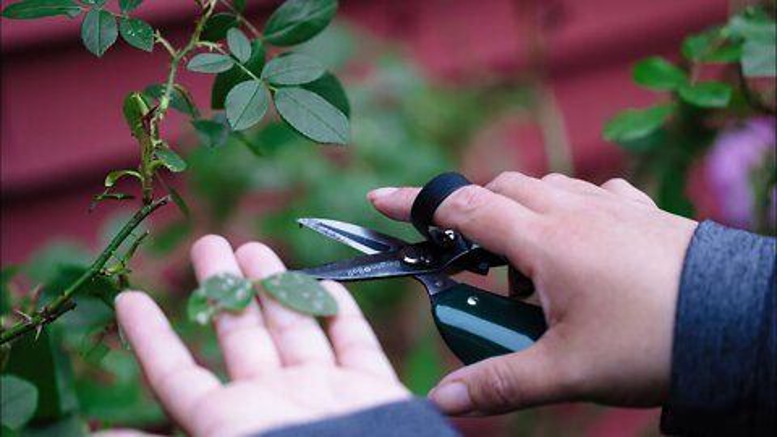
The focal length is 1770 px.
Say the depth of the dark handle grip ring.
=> 0.763 m
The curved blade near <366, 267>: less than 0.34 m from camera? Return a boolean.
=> False
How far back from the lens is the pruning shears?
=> 0.774 m
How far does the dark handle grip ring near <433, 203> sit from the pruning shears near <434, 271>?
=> 0.031 m
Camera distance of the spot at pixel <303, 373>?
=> 0.690 m
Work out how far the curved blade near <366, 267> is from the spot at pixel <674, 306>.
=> 0.139 m
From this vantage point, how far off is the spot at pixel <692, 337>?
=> 0.703 m
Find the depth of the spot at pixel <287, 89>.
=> 0.765 m
